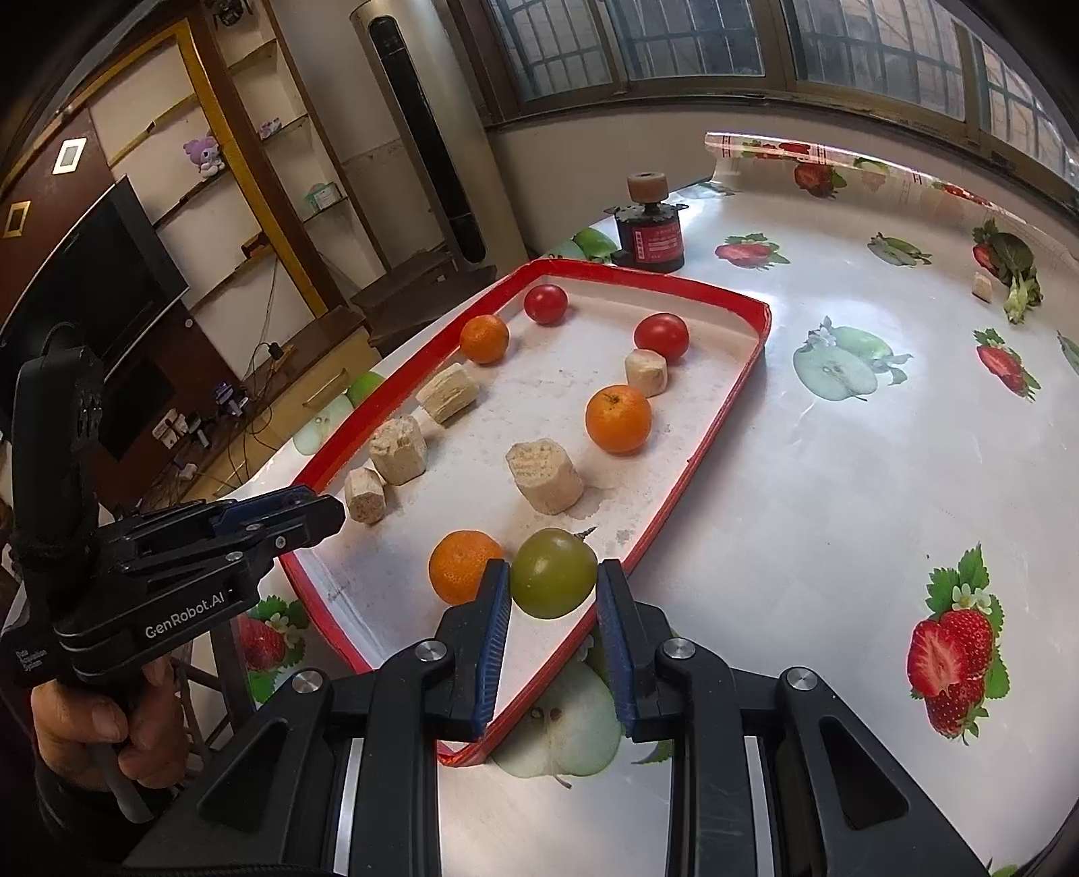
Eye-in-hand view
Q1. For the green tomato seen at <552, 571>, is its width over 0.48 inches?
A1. yep

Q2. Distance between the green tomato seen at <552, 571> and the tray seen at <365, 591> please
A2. 5.6 inches

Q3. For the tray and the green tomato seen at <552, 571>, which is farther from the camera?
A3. the tray

